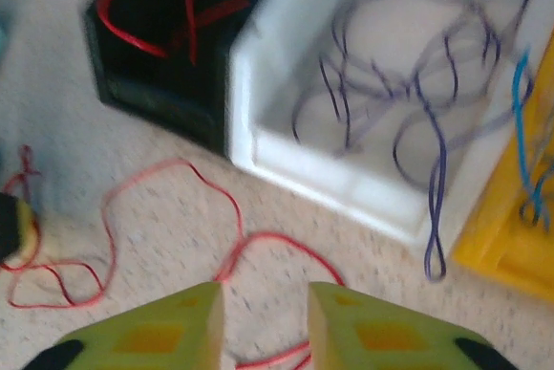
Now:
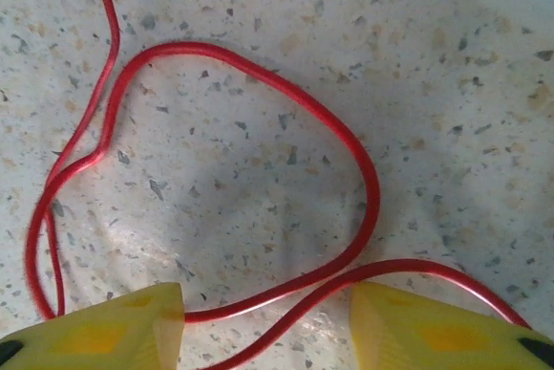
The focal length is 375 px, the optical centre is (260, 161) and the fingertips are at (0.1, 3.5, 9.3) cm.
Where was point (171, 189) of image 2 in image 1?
[254, 306]
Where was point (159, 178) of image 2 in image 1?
[249, 301]
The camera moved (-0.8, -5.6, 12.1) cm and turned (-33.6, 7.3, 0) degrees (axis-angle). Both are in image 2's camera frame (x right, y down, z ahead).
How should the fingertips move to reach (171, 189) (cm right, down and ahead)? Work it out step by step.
Match in image 1: (254, 306)
Lens distortion: small
Without the rotation = (254, 306) rotated by (33.6, -7.3, 0) degrees = (206, 78)
Disparity in y = 78 - 189 = -111 px
Pixels from centre = 78 - 161 = -83 px
Depth = (focal length · move down - pixels from centre · move ahead) / disparity = (375 · (-5.6) - (-83) · 12.1) / (-111) = (-2100 - (-1004.3)) / (-111) = -1095.7 / (-111) = 9.9 cm
Right of the camera = (x - centre x) · depth / focal length = (171 - 260) · 9.9 / 375 = -2.3 cm
Down from the camera = (y - centre y) · depth / focal length = (189 - 161) · 9.9 / 375 = 0.7 cm
Offset = (right, down, depth) - fingertips = (-2.3, 0.7, 9.9) - (0.1, 3.5, 9.3) = (-2.4, -2.8, 0.6) cm
Between the fingers? no
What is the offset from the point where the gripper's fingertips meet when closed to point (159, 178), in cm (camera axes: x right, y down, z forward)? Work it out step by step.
Match in image 1: (249, 301)
Lens distortion: small
Without the rotation = (249, 301) rotated by (33.6, -7.3, 0) degrees = (201, 74)
Disparity in y = 74 - 178 = -104 px
Pixels from centre = 74 - 161 = -87 px
Depth = (focal length · move down - pixels from centre · move ahead) / disparity = (375 · (-5.6) - (-87) · 12.1) / (-104) = (-2100 - (-1052.7)) / (-104) = -1047.3 / (-104) = 10.1 cm
Right of the camera = (x - centre x) · depth / focal length = (159 - 260) · 10.1 / 375 = -2.7 cm
Down from the camera = (y - centre y) · depth / focal length = (178 - 161) · 10.1 / 375 = 0.5 cm
Offset = (right, down, depth) - fingertips = (-2.7, 0.5, 10.1) - (0.1, 3.5, 9.3) = (-2.8, -3.0, 0.8) cm
Between the fingers? no
